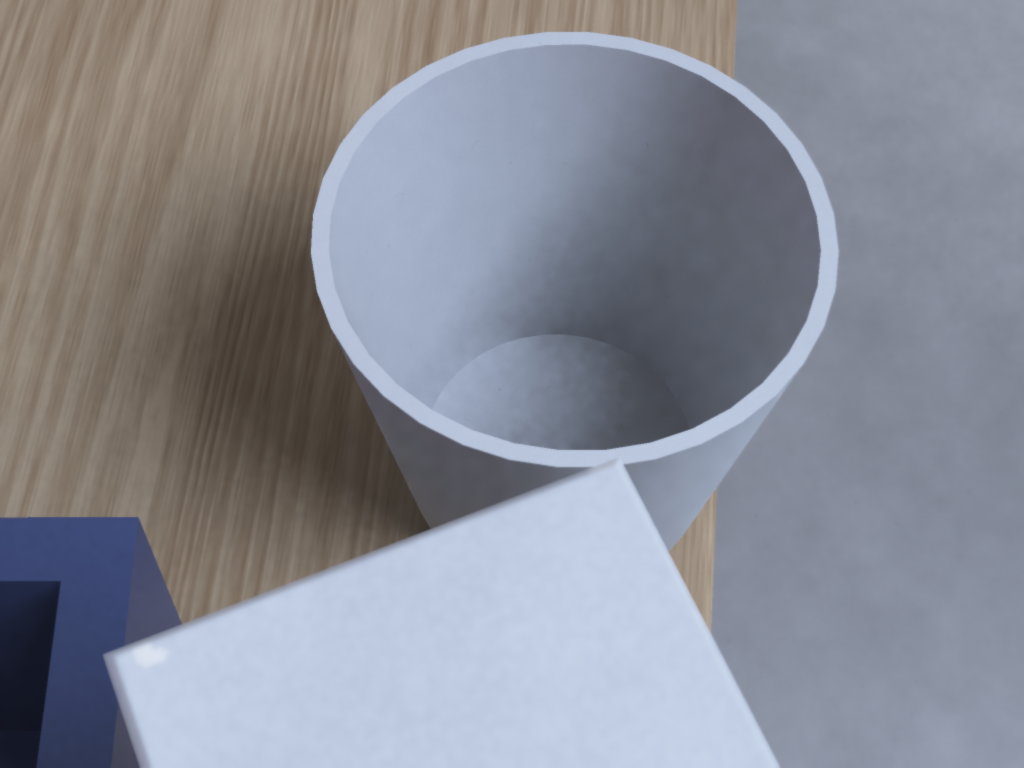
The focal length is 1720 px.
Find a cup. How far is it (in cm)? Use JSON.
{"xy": [572, 270], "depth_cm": 35.8}
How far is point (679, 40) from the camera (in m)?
0.420
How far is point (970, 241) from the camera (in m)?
1.341
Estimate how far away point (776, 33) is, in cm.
144.4
